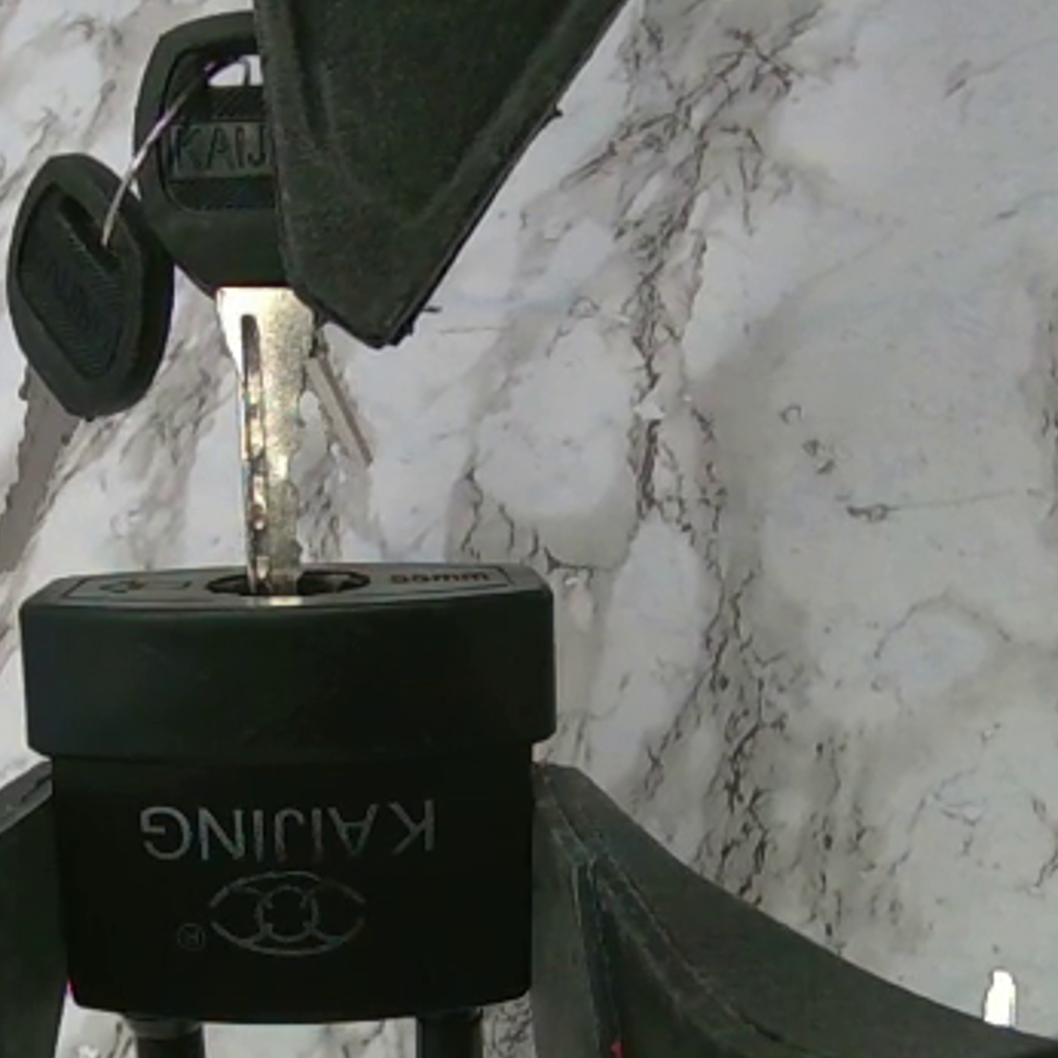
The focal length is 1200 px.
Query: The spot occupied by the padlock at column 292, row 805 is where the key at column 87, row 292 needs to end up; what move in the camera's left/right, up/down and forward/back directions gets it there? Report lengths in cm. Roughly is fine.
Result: right: 2 cm / down: 6 cm / back: 1 cm
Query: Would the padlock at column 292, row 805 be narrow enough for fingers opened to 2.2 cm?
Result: no
